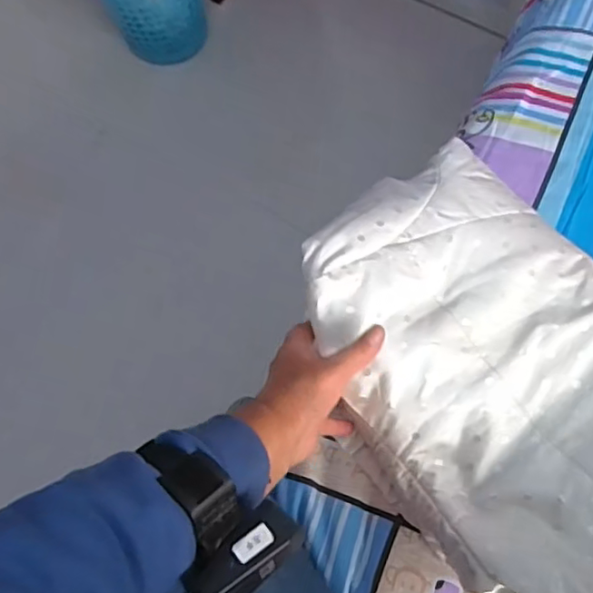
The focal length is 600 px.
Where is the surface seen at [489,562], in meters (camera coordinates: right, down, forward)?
(0.153, 0.210, 0.432)

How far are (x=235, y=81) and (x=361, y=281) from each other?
1.554 meters

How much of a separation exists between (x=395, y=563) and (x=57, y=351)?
1.619m

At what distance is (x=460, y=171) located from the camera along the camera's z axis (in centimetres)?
56.9

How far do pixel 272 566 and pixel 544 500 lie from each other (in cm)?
23.7

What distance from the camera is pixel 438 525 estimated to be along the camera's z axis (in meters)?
0.463

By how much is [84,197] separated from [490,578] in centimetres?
177.0

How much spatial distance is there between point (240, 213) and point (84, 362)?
67.8cm

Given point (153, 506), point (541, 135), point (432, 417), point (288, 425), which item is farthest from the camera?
point (541, 135)

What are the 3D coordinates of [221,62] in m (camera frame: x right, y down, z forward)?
(-0.202, -0.652, 1.894)

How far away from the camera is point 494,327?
19.78 inches

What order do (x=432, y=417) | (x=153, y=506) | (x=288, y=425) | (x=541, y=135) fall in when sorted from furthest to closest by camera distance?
1. (x=541, y=135)
2. (x=432, y=417)
3. (x=288, y=425)
4. (x=153, y=506)

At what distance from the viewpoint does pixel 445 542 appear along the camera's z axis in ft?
1.491

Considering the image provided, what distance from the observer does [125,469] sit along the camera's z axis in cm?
34.7

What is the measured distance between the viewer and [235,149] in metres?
1.991

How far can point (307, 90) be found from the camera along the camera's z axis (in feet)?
6.220

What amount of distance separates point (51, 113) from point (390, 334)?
5.614 feet

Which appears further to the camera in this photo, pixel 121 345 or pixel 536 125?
pixel 121 345

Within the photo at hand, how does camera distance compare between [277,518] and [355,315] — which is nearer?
[277,518]

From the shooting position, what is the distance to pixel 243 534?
342 millimetres

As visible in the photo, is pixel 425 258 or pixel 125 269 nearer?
pixel 425 258

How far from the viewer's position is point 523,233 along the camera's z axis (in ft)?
1.747

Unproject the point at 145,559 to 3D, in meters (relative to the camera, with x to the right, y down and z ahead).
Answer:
(-0.081, 0.143, 0.316)
